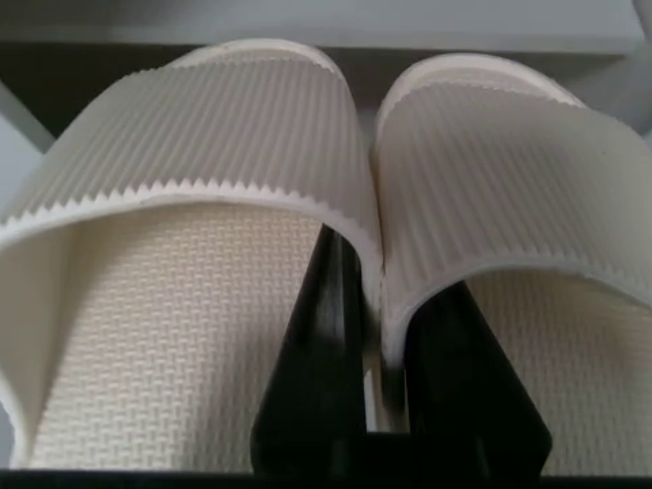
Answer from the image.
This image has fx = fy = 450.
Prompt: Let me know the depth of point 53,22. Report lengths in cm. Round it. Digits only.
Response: 19

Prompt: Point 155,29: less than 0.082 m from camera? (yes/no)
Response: no

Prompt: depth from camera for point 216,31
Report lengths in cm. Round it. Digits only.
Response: 19

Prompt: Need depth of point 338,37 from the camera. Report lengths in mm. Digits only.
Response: 182

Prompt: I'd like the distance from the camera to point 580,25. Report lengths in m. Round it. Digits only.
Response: 0.19

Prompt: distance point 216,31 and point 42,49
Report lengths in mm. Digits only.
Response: 80

